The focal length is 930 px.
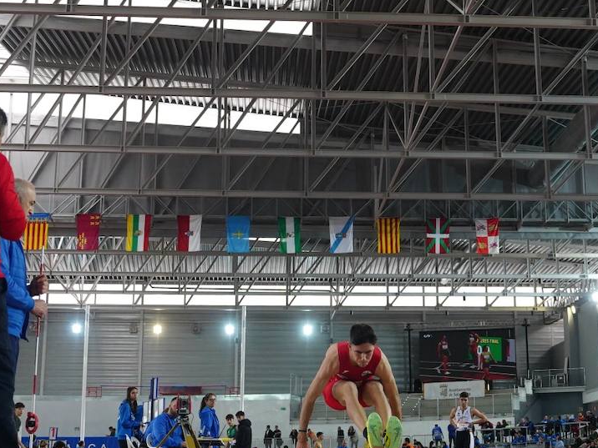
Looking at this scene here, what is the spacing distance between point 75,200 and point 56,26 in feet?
40.6

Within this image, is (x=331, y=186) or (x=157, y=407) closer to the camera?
(x=157, y=407)

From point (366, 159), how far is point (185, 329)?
22.4 m

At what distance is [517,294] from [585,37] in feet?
80.5

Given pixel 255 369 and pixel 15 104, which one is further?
pixel 255 369

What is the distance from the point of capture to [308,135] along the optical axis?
3209 centimetres

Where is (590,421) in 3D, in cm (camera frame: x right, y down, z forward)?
(1245, 846, 3889)

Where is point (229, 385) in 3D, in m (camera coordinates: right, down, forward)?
(-3.74, 8.73, 51.00)

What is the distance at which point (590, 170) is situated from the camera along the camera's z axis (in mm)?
33015

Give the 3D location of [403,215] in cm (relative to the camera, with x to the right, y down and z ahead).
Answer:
(381, -30, 3367)

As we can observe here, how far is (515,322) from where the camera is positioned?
2207 inches

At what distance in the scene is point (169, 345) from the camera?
51.5 meters

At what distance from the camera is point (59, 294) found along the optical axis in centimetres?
4856

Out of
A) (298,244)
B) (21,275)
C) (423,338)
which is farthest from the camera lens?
(423,338)

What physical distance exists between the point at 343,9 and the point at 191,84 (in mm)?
12828

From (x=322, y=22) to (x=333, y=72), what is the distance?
9555 millimetres

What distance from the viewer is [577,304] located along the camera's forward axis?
52.4 m

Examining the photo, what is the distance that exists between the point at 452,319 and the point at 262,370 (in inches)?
449

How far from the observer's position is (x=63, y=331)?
5085 centimetres

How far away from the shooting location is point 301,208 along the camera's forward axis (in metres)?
31.9

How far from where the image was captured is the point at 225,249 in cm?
4091

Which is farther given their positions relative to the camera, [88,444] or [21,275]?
[88,444]

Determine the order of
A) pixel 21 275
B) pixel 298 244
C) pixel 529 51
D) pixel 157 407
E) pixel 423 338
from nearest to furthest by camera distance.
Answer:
pixel 21 275
pixel 157 407
pixel 529 51
pixel 298 244
pixel 423 338
